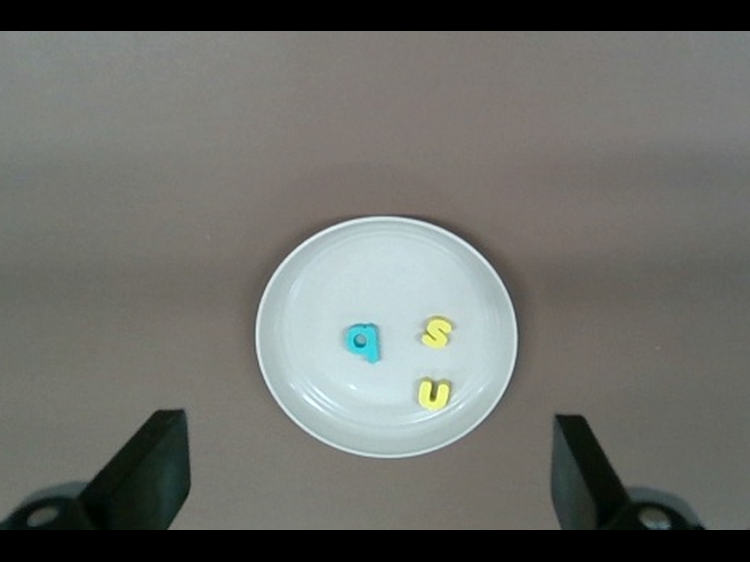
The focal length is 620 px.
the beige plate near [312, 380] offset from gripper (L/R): left: 6.9 centimetres
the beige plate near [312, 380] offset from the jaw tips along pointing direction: 31.8 centimetres
